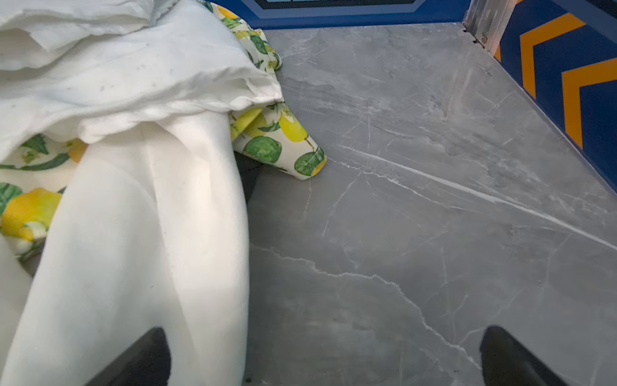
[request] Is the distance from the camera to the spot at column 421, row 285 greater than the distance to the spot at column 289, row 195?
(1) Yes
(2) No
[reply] 2
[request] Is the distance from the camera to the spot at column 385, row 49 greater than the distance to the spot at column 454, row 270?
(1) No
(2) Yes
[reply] 2
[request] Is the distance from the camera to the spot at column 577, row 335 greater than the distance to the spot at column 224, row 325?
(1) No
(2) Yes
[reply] 2
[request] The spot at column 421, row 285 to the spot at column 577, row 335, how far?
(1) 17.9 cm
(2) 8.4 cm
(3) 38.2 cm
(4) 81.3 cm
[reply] 2
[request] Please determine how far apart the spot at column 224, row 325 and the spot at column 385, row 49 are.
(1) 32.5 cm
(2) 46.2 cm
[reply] 1
